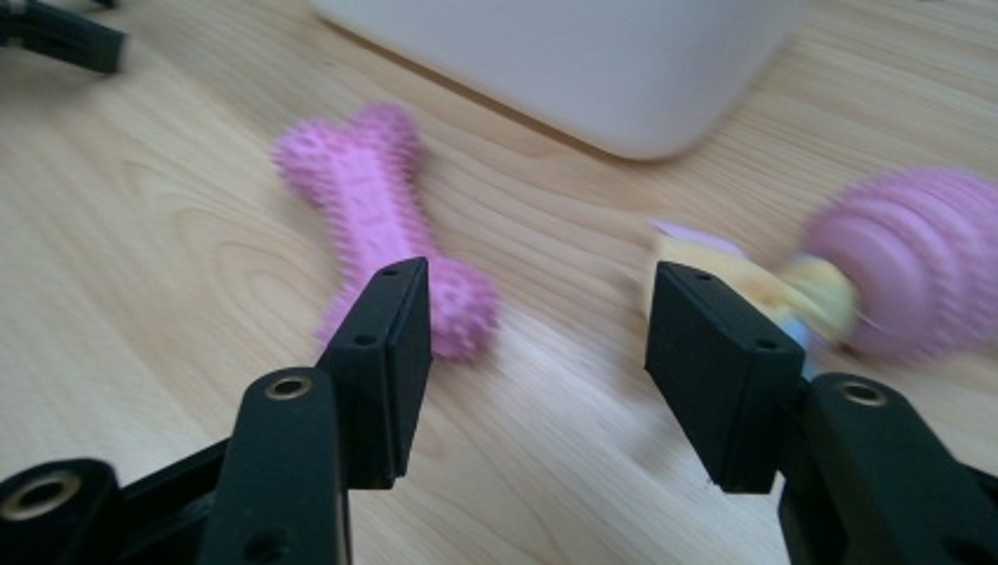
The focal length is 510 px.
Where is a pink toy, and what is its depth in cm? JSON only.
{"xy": [905, 234], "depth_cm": 13.5}
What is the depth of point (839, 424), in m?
0.06
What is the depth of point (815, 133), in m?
0.23
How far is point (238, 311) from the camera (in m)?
0.19
